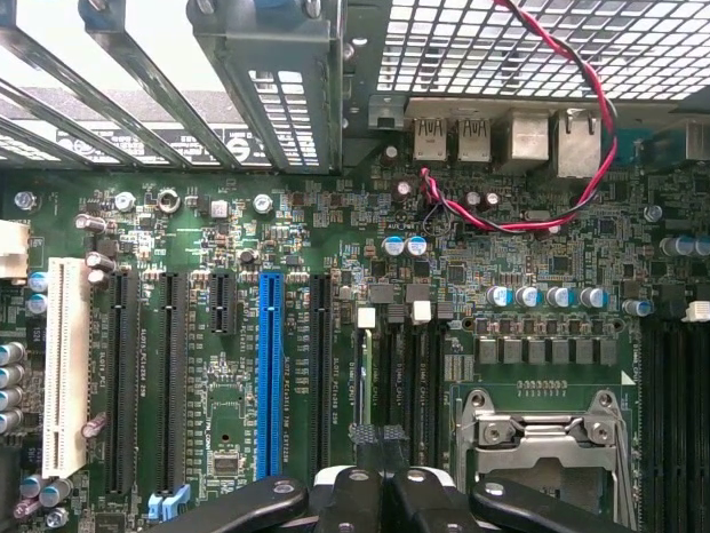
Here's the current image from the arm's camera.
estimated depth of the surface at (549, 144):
17 centimetres
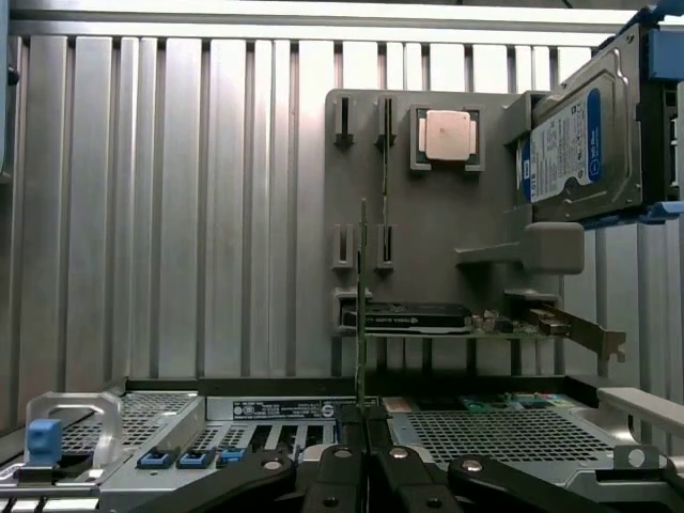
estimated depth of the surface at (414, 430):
28 centimetres
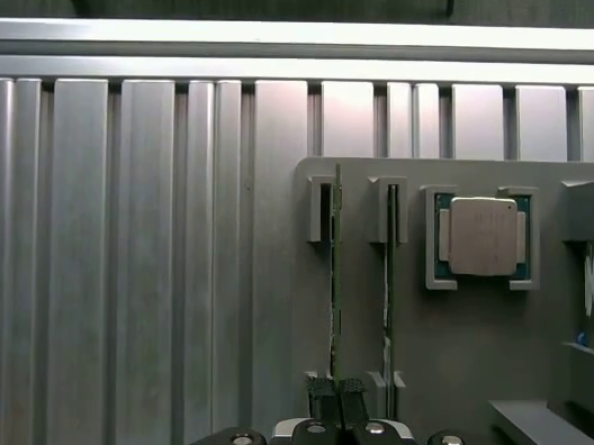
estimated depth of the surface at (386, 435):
10 centimetres
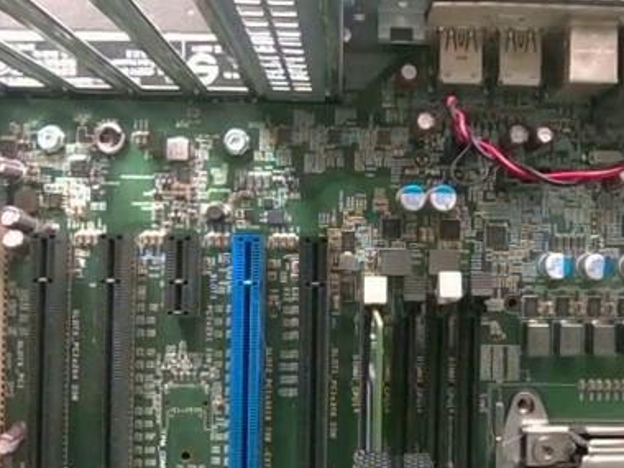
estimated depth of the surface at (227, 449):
21 centimetres
